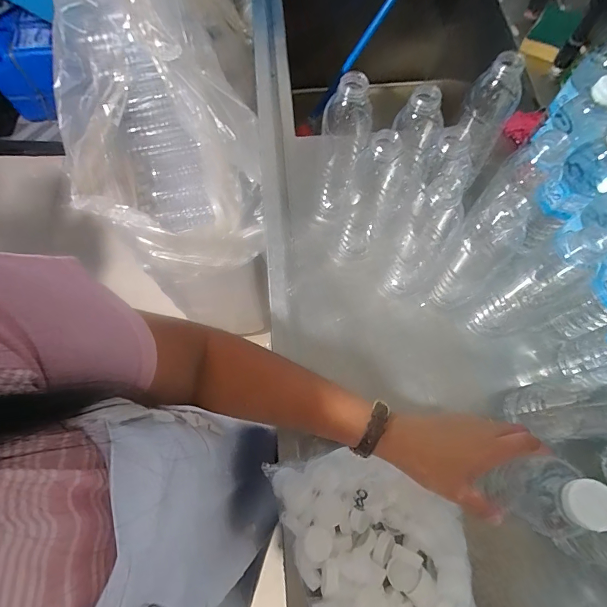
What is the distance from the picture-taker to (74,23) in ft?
2.615

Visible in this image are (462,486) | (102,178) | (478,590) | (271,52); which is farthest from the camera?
(102,178)

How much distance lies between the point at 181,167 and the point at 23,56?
1302 mm

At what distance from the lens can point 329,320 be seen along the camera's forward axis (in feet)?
1.723

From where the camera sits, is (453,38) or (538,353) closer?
(538,353)

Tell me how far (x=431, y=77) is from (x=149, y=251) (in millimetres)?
968

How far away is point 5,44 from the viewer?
1.637 m

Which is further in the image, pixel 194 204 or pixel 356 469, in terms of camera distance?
pixel 194 204

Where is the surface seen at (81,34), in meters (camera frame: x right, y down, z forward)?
(-0.480, -0.581, 0.815)

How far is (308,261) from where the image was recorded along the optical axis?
56.4 cm

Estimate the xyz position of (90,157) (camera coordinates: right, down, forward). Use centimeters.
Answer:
(-46.9, -32.2, 83.1)

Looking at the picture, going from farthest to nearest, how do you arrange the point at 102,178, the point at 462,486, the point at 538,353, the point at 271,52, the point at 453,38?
1. the point at 453,38
2. the point at 102,178
3. the point at 271,52
4. the point at 538,353
5. the point at 462,486

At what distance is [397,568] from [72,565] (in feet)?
1.113

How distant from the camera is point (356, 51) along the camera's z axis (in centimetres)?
97.6

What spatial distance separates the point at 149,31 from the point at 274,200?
0.513 metres

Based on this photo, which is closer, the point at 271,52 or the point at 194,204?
the point at 271,52

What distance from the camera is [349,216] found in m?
0.489

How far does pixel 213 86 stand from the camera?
2.607ft

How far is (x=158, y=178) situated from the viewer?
98.0 centimetres

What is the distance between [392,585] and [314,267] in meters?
0.394

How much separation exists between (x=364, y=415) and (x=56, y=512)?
250 millimetres

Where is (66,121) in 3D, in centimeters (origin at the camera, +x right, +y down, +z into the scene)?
(-49.7, -38.1, 78.9)

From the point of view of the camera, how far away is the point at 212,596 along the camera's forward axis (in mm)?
277
